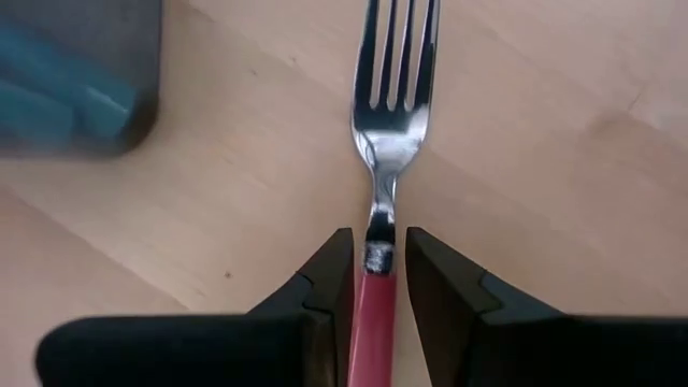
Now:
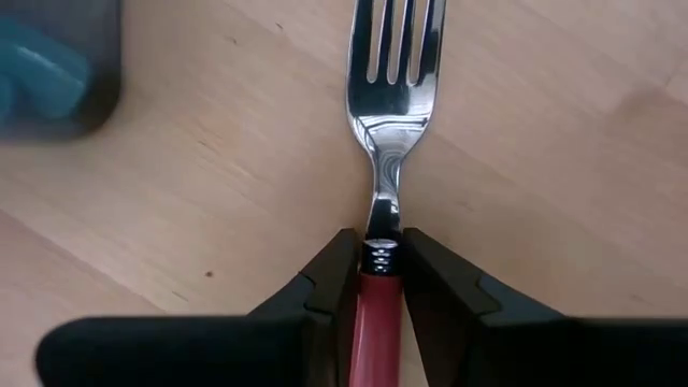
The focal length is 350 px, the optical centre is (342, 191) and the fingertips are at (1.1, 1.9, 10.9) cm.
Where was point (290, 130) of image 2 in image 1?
[302, 149]
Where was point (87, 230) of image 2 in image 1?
[123, 235]
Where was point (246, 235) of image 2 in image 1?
[259, 241]
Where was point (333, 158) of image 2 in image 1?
[338, 173]
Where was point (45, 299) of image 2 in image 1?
[82, 295]
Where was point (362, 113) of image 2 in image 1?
[365, 129]
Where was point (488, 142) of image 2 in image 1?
[476, 157]
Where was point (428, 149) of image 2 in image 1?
[423, 164]
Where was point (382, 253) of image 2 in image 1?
[378, 253]
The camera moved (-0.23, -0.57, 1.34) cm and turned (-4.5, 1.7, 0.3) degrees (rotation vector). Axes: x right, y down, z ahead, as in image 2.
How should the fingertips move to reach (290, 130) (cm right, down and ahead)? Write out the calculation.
In image 1: (302, 149)
Lens distortion: small
With the camera's turn undone = (302, 149) rotated by (4.5, -1.7, -0.3) degrees = (291, 121)
Disparity in y = 121 - 130 = -9 px, too small to triangulate
Estimated depth ≈ 10.1 cm
Right of the camera = (x - centre x) * depth / focal length = (290 - 342) * 10.1 / 350 = -1.5 cm
Down from the camera = (y - centre y) * depth / focal length = (130 - 191) * 10.1 / 350 = -1.8 cm
Offset = (right, down, depth) - fingertips = (-1.5, -1.8, 10.1) - (1.1, 1.9, 10.9) = (-2.6, -3.7, -0.8) cm
Between the fingers? no
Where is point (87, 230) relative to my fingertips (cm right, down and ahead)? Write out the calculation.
In image 1: (123, 235)
Lens distortion: small
With the camera's turn undone = (123, 235) rotated by (4.5, -1.7, -0.3) degrees = (110, 209)
Disparity in x = 110 - 87 = 23 px
Pixels from centre = 110 - 342 = -232 px
Depth = (focal length * move right - pixels from centre * move ahead) / disparity = (350 * (-0.23) - (-232) * 1.34) / 23 = (-80.5 - (-310.88)) / 23 = 230.38 / 23 = 10.0 cm
Right of the camera = (x - centre x) * depth / focal length = (87 - 342) * 10.0 / 350 = -7.3 cm
Down from the camera = (y - centre y) * depth / focal length = (230 - 191) * 10.0 / 350 = 1.1 cm
Offset = (right, down, depth) - fingertips = (-7.3, 1.1, 10.0) - (1.1, 1.9, 10.9) = (-8.4, -0.8, -0.9) cm
Between the fingers? no
